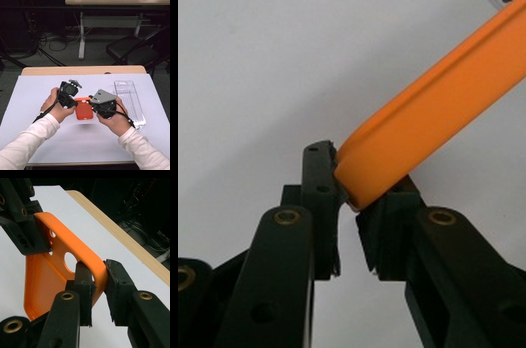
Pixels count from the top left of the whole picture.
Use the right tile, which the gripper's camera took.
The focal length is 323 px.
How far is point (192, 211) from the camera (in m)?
0.25
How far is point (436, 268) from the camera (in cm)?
6.5
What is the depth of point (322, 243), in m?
0.08
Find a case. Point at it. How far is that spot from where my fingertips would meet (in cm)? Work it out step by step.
Where the fingertips would meet: at (353, 175), depth ≈ 11.2 cm
Case: at (463, 88), depth ≈ 8.4 cm
Forward = object depth − fingertip depth = 8.4 − 11.2 = -2.8 cm
Right of the fingertips ≈ 2.6 cm
Down from the fingertips ≈ -2.3 cm
Straight-line distance = √(forward² + right² + down²) = √((-2.8)² + 2.6² + (-2.3)²) = 4.5 cm
